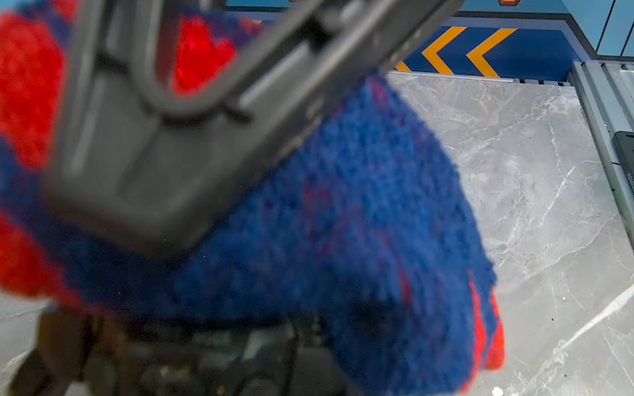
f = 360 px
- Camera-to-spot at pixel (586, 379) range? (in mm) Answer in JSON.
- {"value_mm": 262}
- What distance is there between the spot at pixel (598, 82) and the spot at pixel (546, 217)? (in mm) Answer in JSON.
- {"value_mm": 326}
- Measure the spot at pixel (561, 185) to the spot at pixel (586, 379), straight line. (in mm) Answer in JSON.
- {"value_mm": 207}
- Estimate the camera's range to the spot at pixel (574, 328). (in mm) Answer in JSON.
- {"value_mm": 287}
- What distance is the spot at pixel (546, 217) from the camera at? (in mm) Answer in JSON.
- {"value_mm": 366}
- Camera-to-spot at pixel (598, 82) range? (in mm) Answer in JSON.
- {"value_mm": 532}
